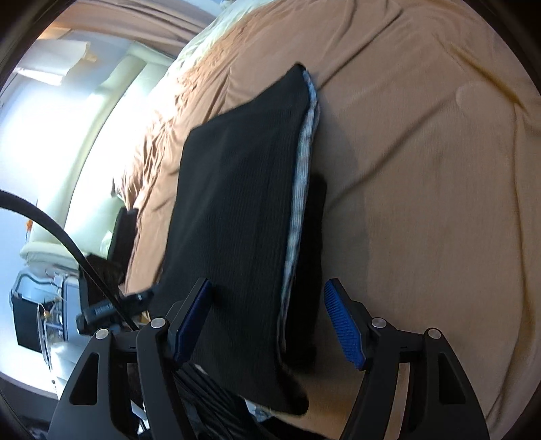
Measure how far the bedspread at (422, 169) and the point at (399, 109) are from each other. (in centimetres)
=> Somewhere around 5.5cm.
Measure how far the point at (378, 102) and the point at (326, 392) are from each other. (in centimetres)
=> Somewhere around 21.8cm.
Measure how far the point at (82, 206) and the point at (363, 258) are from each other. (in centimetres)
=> Somewhere around 148.1cm.
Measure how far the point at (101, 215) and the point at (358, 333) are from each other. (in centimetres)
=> Somewhere around 144.5cm.
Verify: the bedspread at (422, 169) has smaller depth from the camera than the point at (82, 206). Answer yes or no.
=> yes
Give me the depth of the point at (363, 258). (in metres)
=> That's 0.125m.
